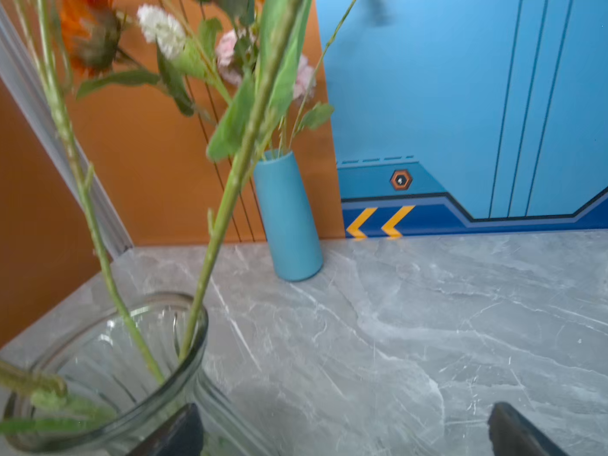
The blue vase located at (281,193) lies at roughly 473 millimeters from the camera.
To grasp the blue vase located at (281,193), the jaws have to slide left.
